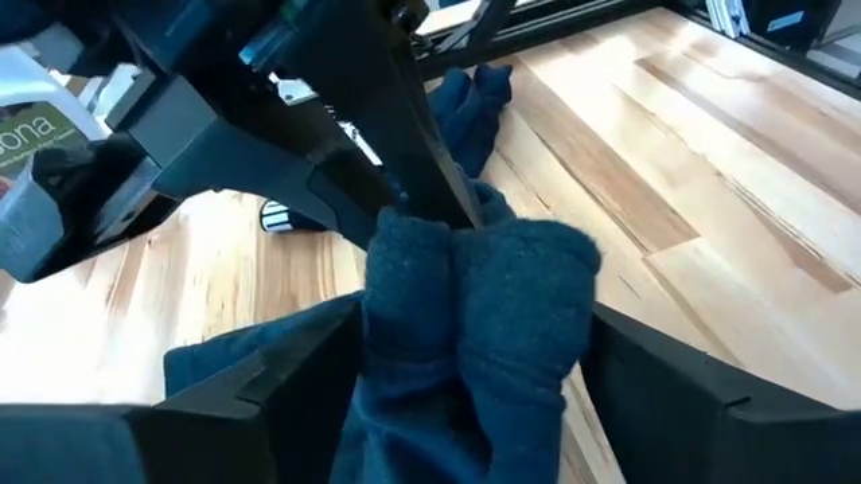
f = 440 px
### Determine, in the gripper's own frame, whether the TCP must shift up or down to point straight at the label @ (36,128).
up

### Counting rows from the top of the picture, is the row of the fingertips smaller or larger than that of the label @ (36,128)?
larger

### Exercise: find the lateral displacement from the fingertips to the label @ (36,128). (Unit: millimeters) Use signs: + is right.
-326

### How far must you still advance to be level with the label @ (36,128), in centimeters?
26

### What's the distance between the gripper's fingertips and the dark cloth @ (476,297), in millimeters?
19

